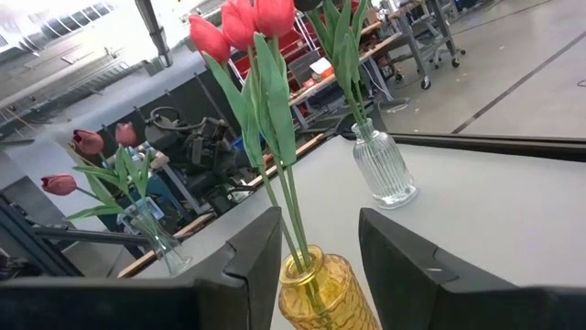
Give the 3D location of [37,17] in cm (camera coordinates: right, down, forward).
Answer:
(-289.9, -167.9, 331.5)

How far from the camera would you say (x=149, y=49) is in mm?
4422

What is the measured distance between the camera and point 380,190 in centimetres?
42.0

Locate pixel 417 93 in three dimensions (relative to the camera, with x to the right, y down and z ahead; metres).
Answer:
(1.505, -0.894, 3.620)

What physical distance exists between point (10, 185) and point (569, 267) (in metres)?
6.07

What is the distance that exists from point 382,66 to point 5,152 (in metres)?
5.75

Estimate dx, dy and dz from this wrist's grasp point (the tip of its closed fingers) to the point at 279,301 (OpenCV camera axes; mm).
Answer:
(-23, 97, 146)

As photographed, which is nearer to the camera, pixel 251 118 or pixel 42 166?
pixel 251 118

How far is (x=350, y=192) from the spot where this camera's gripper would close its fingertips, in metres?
0.42

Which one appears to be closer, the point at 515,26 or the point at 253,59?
the point at 253,59

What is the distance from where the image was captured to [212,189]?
728 mm

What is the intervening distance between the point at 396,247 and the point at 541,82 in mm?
2981

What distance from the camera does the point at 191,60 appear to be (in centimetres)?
475.1

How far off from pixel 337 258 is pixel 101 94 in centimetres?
536.1

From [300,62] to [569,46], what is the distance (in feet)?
8.73

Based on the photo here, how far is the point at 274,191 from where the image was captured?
0.70 meters

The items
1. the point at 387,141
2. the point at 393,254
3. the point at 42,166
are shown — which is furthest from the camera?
the point at 42,166

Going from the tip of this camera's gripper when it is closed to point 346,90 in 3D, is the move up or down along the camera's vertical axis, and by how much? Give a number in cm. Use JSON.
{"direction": "up", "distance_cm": 11.0}

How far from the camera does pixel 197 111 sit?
4.54 m

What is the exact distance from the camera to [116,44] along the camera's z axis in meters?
4.24

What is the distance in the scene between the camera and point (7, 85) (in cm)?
379.0

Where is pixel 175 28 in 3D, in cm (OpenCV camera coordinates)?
(-177.7, -206.1, 439.6)

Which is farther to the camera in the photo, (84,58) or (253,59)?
(84,58)

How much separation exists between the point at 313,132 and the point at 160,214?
1556 mm

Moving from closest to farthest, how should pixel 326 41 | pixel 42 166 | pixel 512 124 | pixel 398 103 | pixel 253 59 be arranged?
pixel 253 59 < pixel 326 41 < pixel 512 124 < pixel 398 103 < pixel 42 166

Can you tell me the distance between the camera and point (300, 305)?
0.769 feet

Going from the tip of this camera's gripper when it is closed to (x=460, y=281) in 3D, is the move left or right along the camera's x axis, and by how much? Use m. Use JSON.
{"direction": "right", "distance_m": 0.022}
